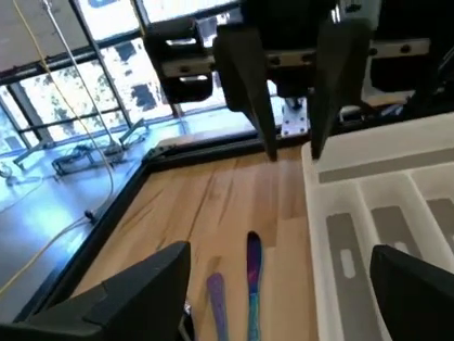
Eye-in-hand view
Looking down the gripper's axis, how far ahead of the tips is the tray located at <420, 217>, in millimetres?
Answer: 269 mm
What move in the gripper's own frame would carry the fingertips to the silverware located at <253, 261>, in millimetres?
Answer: 8 mm left, 161 mm down, 278 mm forward
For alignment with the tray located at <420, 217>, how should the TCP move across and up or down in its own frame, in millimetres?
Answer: 182 mm right, 99 mm down
